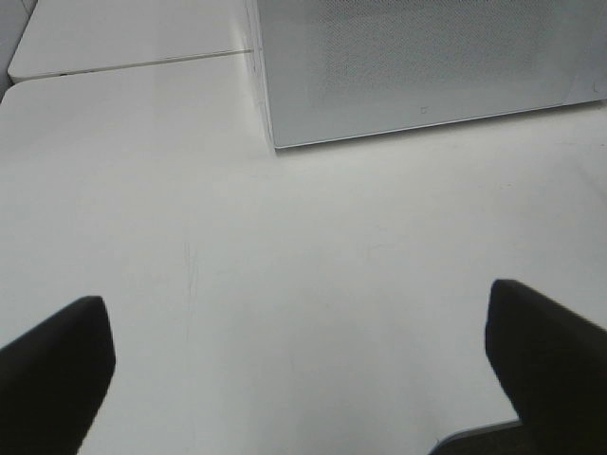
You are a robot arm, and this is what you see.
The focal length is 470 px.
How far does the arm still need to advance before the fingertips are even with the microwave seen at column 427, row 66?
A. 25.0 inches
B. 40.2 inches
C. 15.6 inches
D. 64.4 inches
C.
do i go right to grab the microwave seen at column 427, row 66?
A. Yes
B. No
A.
